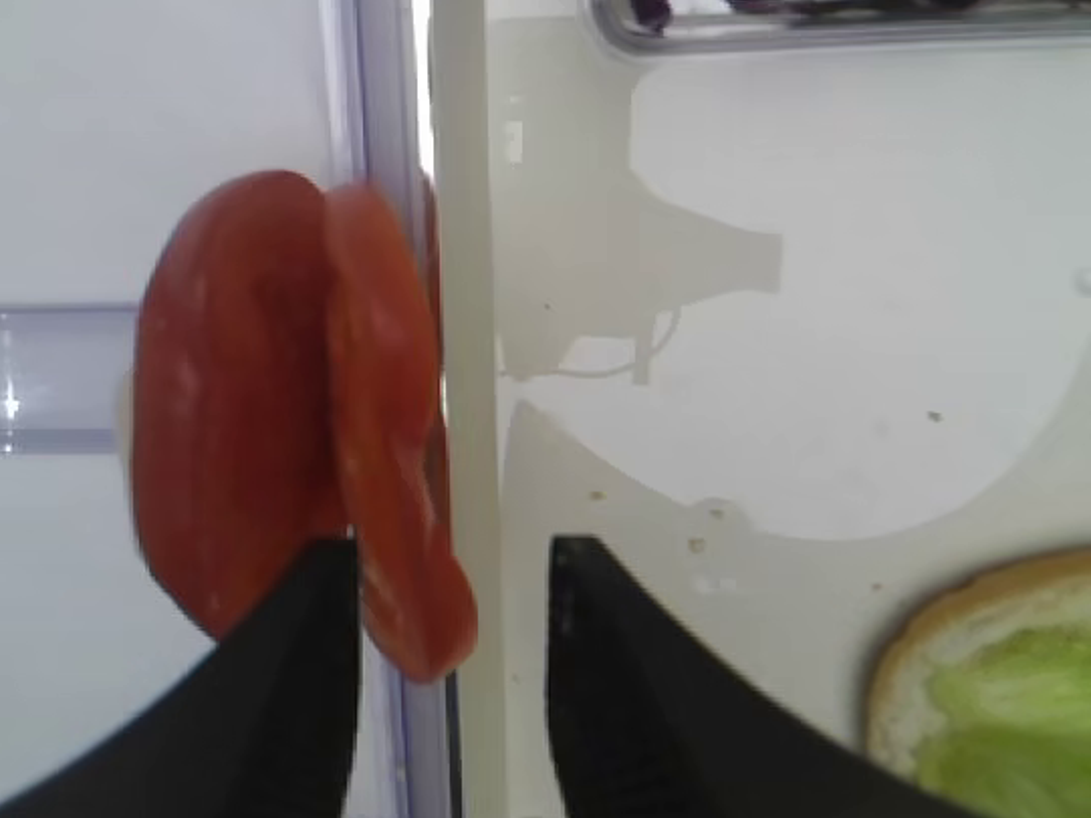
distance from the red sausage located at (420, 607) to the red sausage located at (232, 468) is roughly 38 millimetres
